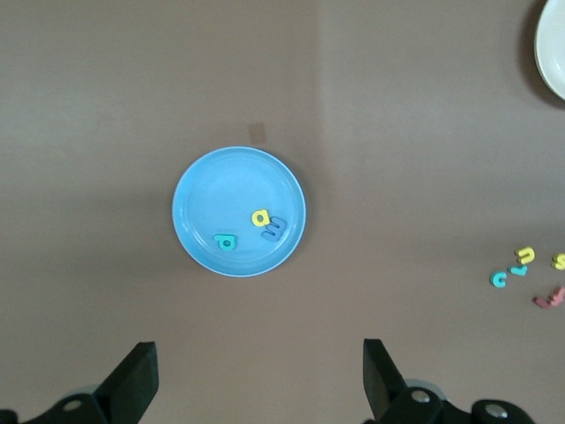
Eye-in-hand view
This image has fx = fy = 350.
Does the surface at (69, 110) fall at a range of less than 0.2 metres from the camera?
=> No.
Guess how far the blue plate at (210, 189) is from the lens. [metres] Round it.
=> 0.53 metres.
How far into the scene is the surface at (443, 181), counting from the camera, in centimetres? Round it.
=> 54 centimetres.
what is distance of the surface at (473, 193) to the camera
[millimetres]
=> 544 millimetres.
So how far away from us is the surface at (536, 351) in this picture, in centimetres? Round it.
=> 60 centimetres.
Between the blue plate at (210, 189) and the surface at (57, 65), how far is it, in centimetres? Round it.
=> 28 centimetres.
